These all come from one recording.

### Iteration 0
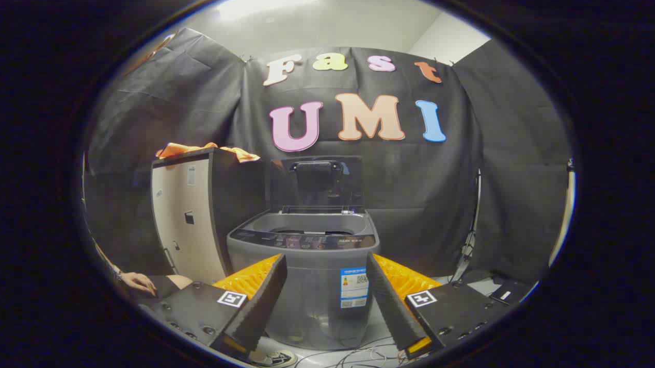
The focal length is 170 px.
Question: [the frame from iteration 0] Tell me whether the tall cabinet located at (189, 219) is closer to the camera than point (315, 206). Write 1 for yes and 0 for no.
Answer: 1

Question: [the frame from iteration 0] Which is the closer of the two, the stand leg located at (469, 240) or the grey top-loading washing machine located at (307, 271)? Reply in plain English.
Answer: Between the stand leg located at (469, 240) and the grey top-loading washing machine located at (307, 271), the lens is nearest to the grey top-loading washing machine.


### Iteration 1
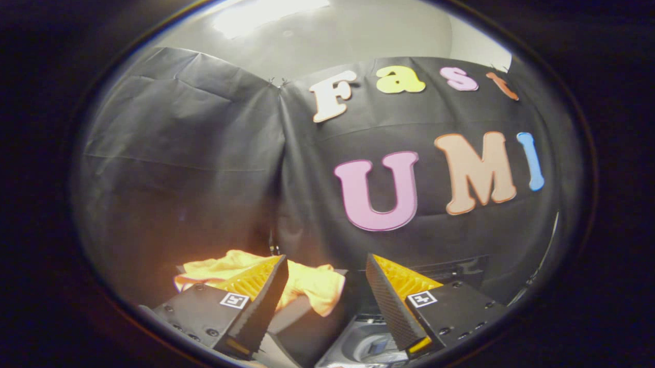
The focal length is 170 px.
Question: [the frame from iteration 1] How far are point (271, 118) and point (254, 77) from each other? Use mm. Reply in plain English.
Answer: The distance from point (271, 118) to point (254, 77) is 326 mm.


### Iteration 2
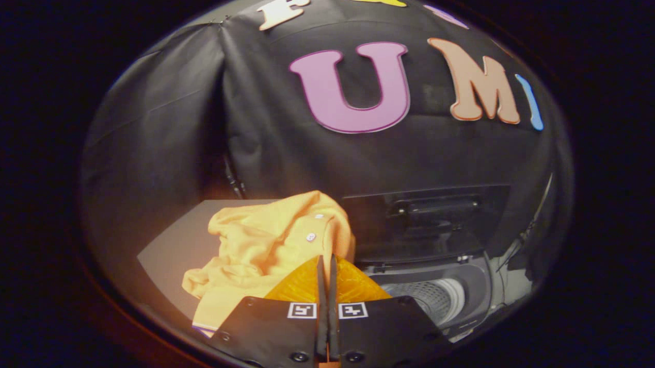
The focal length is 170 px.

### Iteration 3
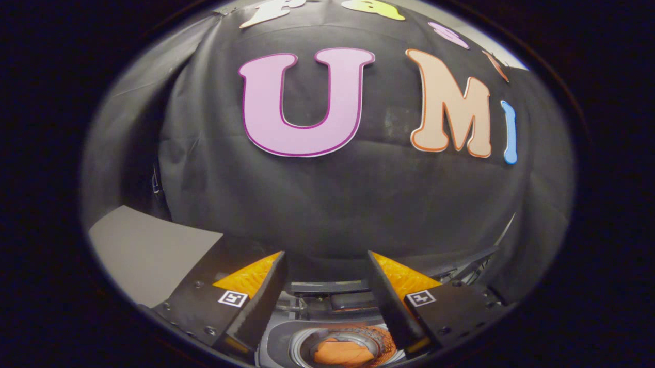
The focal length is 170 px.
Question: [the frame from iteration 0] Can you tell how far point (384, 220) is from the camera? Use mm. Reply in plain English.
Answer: Looking through the camera, point (384, 220) is about 722 mm away.


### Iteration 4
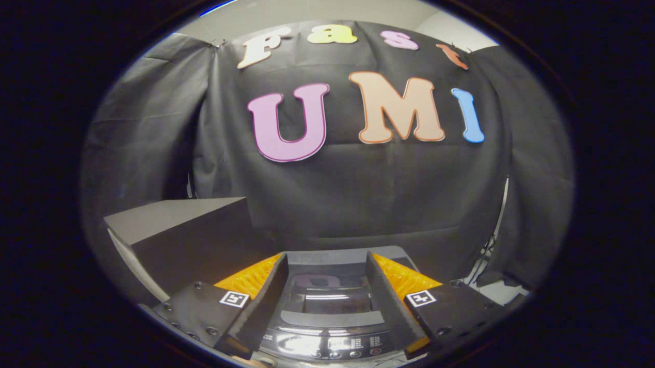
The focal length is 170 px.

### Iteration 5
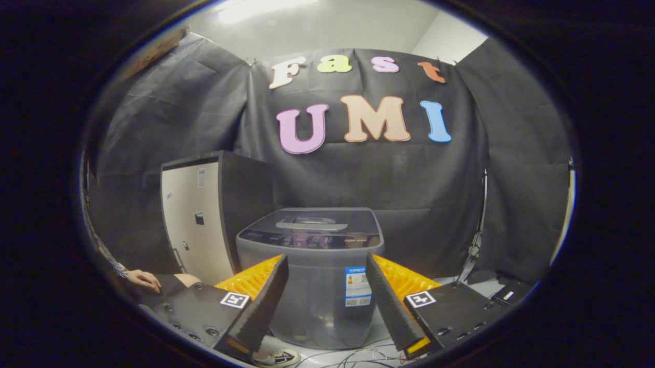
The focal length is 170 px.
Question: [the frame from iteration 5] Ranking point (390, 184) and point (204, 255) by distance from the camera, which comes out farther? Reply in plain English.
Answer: Checking point (390, 184) against point (204, 255), the farther from the camera turns out to be point (390, 184).

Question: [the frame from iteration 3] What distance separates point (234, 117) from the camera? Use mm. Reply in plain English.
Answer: The range from the camera to point (234, 117) is 328 mm.

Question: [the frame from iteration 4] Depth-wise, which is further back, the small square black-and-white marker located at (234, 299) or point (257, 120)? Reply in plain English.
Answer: Between the small square black-and-white marker located at (234, 299) and point (257, 120), the greater distance from the camera belongs to point (257, 120).

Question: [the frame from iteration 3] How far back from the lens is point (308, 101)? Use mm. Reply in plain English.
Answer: The camera's distance to point (308, 101) comes out to 306 mm.

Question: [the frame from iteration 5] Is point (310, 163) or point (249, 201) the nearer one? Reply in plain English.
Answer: Of point (249, 201) and point (310, 163), the one nearer the lens is point (249, 201).

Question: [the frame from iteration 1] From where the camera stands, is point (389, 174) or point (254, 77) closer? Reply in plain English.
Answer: Checking point (389, 174) against point (254, 77), the one with less depth is point (389, 174).

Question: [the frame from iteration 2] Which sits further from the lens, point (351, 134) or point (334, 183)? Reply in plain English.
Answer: Of point (334, 183) and point (351, 134), the more remote from the camera is point (334, 183).

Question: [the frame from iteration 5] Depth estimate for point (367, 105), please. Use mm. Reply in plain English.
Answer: Point (367, 105) sits 730 mm from the camera.

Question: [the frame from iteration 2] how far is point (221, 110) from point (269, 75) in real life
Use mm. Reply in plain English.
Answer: From point (269, 75) to point (221, 110) it is 233 mm.

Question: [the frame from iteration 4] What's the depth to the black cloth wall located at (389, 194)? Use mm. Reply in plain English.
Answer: The camera is separated from the black cloth wall located at (389, 194) by 532 mm.

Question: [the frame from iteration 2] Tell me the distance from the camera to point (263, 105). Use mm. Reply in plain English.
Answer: The photo places point (263, 105) at a depth of 417 mm.

